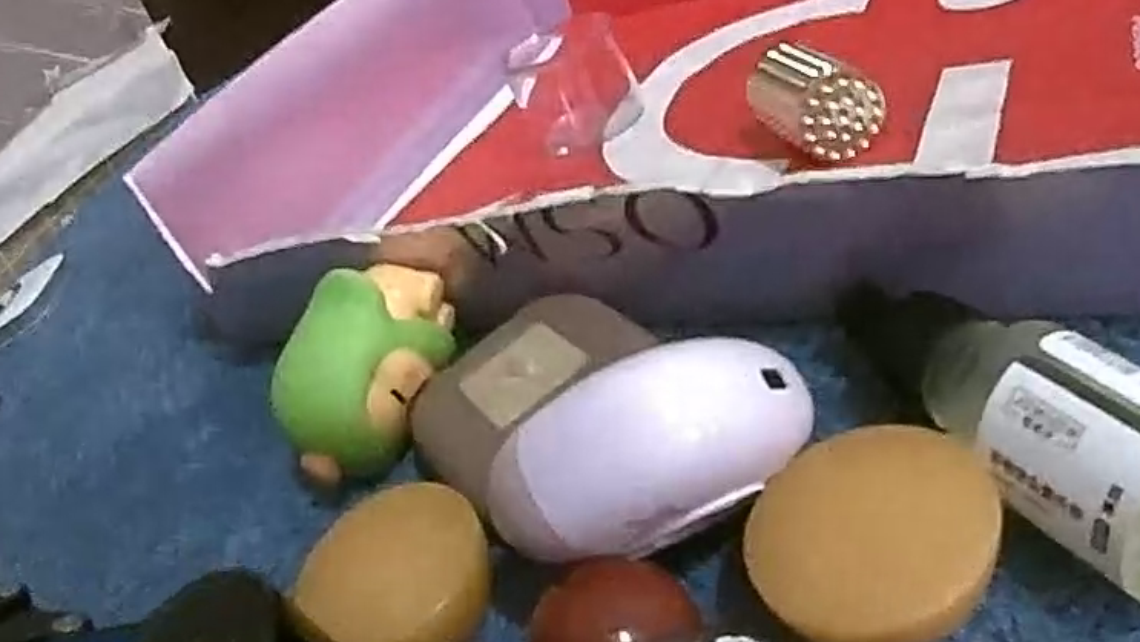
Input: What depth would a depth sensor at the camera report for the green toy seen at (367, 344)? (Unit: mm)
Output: It's about 189mm away.
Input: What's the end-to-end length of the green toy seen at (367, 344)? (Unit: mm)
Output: I'd put the green toy seen at (367, 344) at 51mm.
